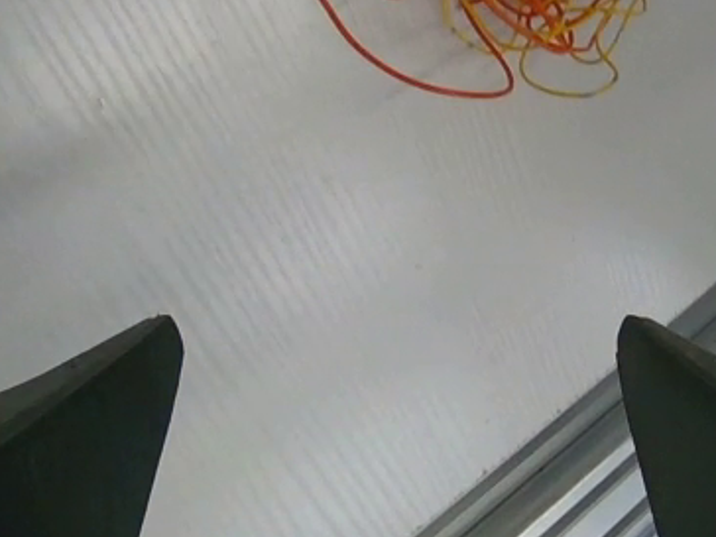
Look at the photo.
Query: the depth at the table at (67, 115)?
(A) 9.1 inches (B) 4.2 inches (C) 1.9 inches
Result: (A)
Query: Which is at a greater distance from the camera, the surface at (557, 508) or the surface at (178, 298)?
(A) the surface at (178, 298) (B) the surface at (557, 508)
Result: (B)
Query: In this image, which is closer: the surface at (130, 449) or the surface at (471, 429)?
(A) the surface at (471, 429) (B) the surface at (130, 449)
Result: (B)
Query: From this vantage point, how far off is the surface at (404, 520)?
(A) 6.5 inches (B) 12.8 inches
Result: (B)
